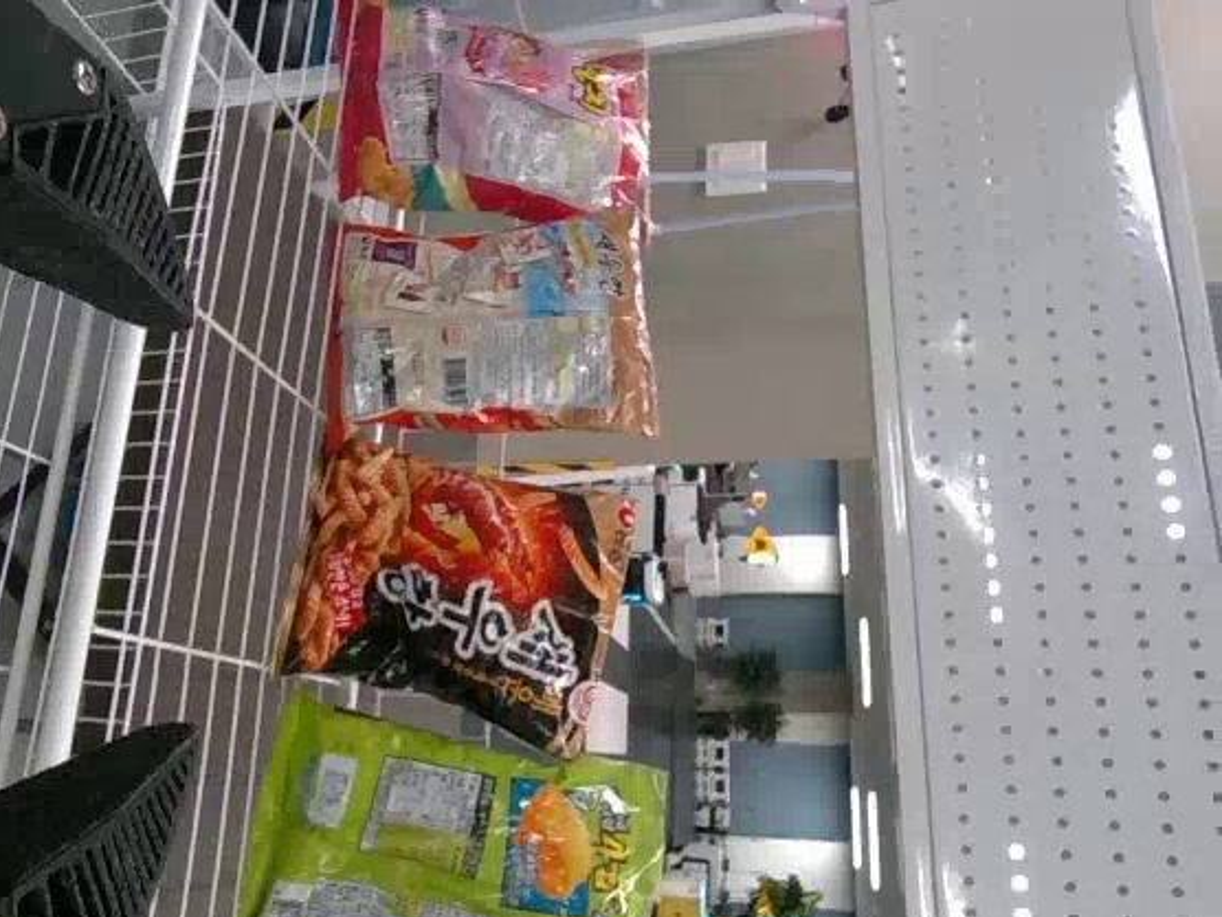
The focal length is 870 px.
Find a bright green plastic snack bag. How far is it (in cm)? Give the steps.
Location: (462, 885)
Edge pixels: (251, 846), (649, 911)
Size in the image = √((649 - 251)² + (911 - 846)²) = 403 px
Physical size ≈ 22.1 cm
Depth = focal length · physical size / size in the image = 870 · 22.1 / 403 = 47.7 cm
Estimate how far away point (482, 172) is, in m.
0.588
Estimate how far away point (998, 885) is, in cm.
46.0
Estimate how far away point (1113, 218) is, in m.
0.544
